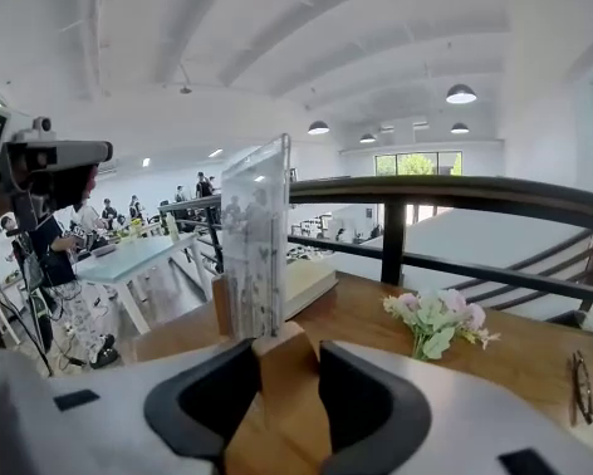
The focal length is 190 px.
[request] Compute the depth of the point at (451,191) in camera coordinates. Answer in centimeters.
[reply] approximately 36.9 centimeters
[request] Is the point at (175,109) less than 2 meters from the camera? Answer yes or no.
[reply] no
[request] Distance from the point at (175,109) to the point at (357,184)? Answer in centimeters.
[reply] approximately 475.0 centimeters
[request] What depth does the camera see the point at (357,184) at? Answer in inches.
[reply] approximately 21.1 inches
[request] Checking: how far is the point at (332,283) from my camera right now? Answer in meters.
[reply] approximately 0.523 meters
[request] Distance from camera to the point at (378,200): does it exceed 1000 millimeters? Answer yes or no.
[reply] no
